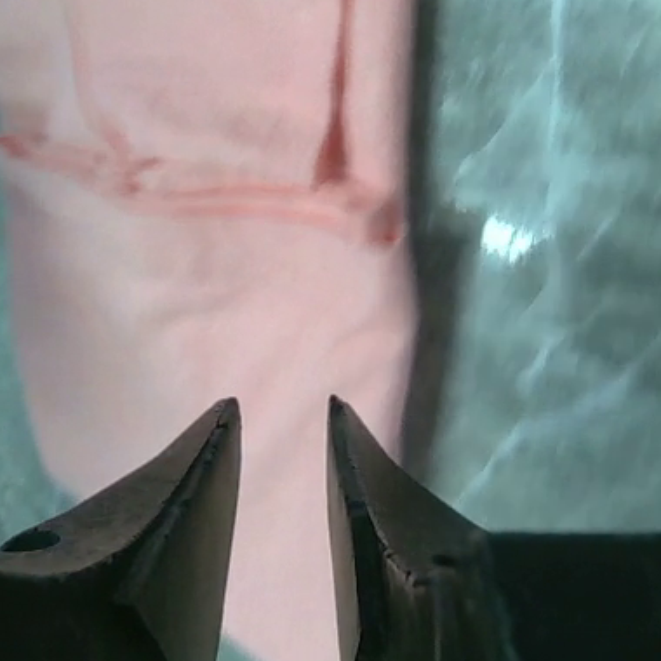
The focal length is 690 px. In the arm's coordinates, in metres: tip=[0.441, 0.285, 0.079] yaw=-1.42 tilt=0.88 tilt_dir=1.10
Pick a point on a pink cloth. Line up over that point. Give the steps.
Pink cloth: pixel (197, 72)
Spot straight below the gripper: (436, 337)
Offset right in the image ≈ -0.082 m
Offset up in the image ≈ 0.065 m
Image right, in the arm's axes = (cos(yaw), sin(yaw)) = (cos(-1.42), sin(-1.42)) = (0.150, -0.989)
Image up, in the arm's axes = (-sin(yaw), cos(yaw)) = (0.989, 0.150)
Move = offset right * image right + offset up * image up = -0.082 * (0.150, -0.989) + 0.065 * (0.989, 0.150) = (0.052, 0.091) m
Goal = tip + move = (0.441, 0.285) + (0.052, 0.091) = (0.493, 0.376) m
Length of the move = sqrt(0.052^2 + 0.091^2) = 0.105 m
Lined up before the move (within 0.02 m)? 0.105 >= 0.02, so no
